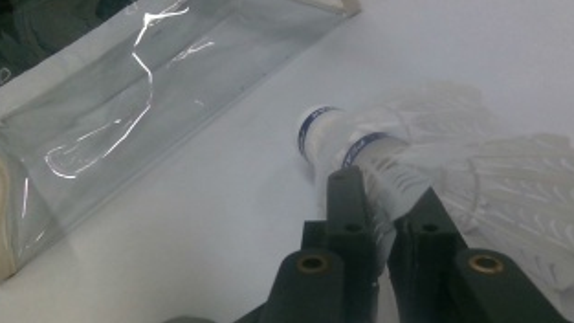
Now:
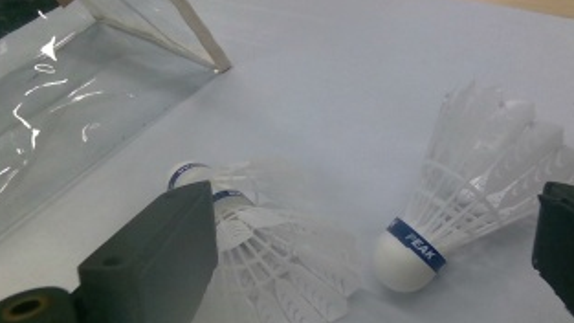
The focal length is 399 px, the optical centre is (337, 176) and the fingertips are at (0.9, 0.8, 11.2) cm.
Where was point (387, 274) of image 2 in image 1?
out of view
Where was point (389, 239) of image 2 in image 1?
out of view
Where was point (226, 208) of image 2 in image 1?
[376, 155]
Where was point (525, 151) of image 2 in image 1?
out of view
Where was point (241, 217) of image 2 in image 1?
[401, 161]
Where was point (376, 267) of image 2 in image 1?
out of view
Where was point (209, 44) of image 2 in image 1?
out of view
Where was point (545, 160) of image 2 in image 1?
out of view
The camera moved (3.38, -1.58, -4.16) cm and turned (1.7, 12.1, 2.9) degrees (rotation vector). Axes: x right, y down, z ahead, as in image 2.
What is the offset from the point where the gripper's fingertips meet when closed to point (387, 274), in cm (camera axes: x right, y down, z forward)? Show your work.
Match in image 1: out of view, so can't triangulate
Estimated depth ≈ 14.9 cm
Right of the camera = (x - centre x) * depth / focal length = (387 - 337) * 14.9 / 399 = 1.9 cm
Down from the camera = (y - centre y) * depth / focal length = (274 - 176) * 14.9 / 399 = 3.7 cm
Offset = (right, down, depth) - fingertips = (1.9, 3.7, 14.9) - (0.9, 0.8, 11.2) = (1.0, 2.9, 3.7) cm
Between the fingers? no
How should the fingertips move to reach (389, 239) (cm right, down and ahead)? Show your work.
Match in image 1: out of view, so can't triangulate
Estimated depth ≈ 14.9 cm
Right of the camera = (x - centre x) * depth / focal length = (389 - 337) * 14.9 / 399 = 1.9 cm
Down from the camera = (y - centre y) * depth / focal length = (239 - 176) * 14.9 / 399 = 2.4 cm
Offset = (right, down, depth) - fingertips = (1.9, 2.4, 14.9) - (0.9, 0.8, 11.2) = (1.0, 1.6, 3.7) cm
Between the fingers? no
